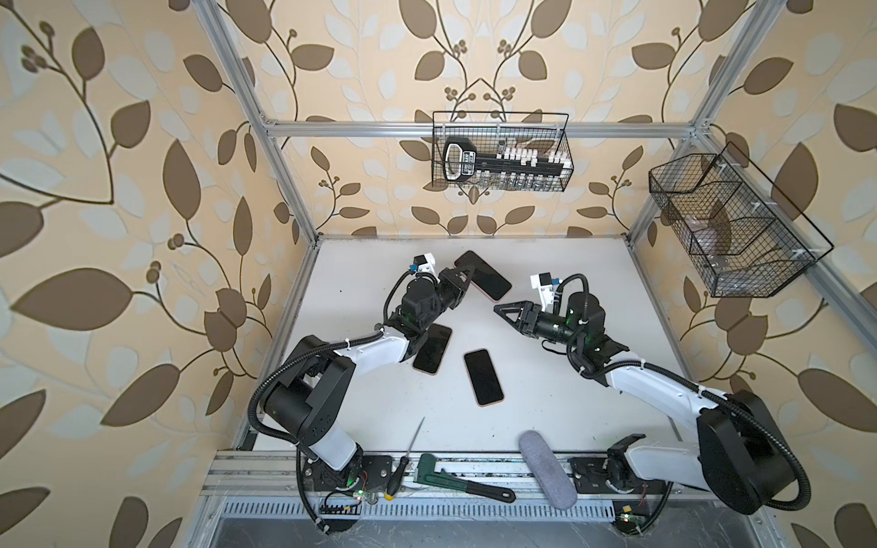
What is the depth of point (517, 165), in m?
0.837
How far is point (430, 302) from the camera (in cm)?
67.8
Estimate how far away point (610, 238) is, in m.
1.223
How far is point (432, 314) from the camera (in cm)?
72.7
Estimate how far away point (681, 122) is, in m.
0.928
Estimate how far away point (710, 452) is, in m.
0.437
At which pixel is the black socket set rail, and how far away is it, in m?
(462, 161), 0.852 m
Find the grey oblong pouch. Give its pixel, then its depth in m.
(545, 464), 0.733 m
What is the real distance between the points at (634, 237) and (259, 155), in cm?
126.0
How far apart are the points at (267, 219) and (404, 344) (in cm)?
66.4
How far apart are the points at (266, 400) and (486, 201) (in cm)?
87.4
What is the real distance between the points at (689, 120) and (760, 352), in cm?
62.5
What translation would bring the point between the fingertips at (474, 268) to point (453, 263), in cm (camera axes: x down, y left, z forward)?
-1.1, 5.1, -0.8
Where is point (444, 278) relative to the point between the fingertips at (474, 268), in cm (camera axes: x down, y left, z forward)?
2.3, 7.3, -7.7
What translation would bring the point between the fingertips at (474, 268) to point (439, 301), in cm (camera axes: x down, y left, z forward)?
7.3, 8.2, -9.0
